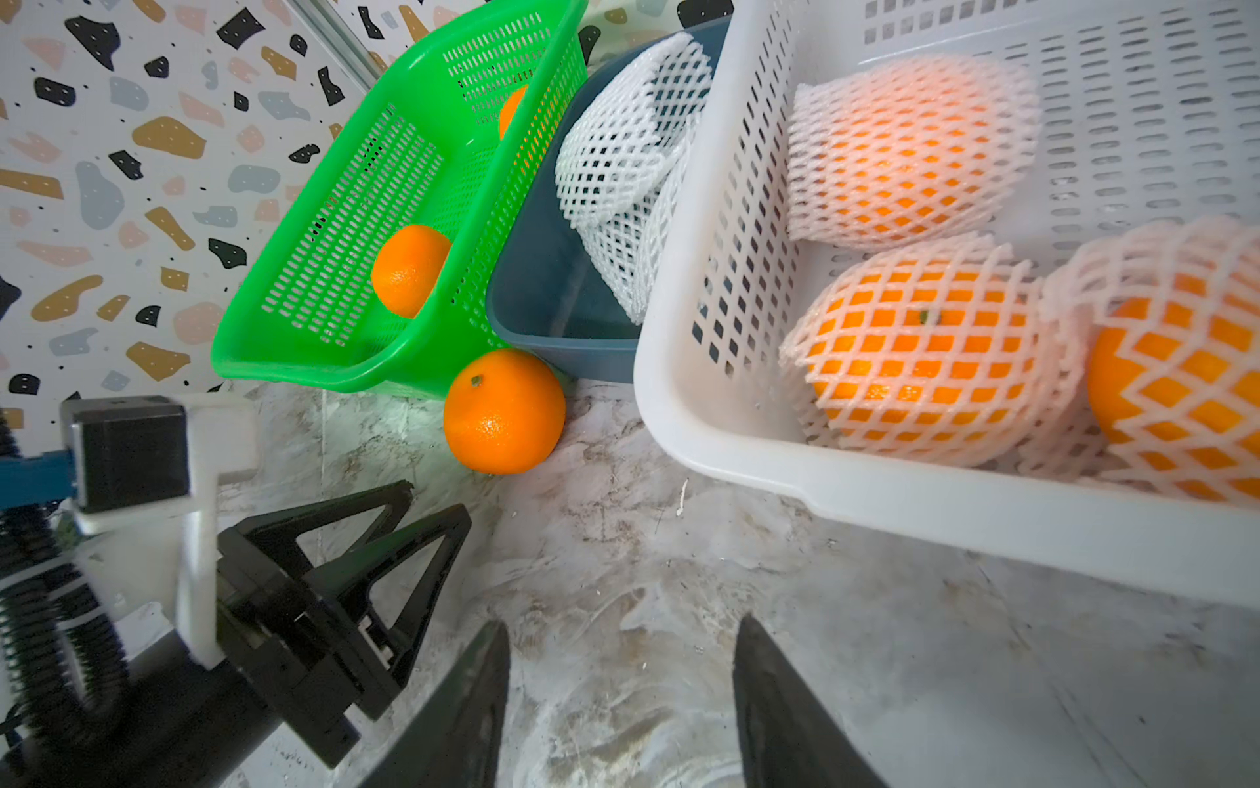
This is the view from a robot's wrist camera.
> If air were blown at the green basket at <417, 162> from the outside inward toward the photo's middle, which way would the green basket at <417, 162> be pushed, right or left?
right
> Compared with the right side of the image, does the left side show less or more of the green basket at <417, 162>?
more
